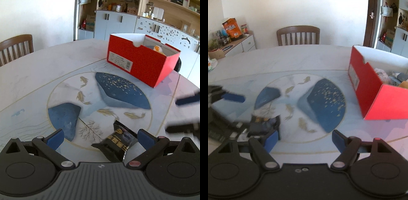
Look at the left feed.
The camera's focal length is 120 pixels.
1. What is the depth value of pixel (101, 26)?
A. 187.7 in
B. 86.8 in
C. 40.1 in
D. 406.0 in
B
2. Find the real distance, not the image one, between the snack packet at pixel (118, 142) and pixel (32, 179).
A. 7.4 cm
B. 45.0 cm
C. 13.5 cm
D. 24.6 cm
C
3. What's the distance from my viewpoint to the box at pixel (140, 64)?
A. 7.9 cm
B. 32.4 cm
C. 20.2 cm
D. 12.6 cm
B
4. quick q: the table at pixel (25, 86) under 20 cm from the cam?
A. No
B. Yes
A
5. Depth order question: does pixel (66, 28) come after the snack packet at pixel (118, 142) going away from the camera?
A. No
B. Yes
B
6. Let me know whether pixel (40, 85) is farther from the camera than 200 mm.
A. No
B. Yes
B
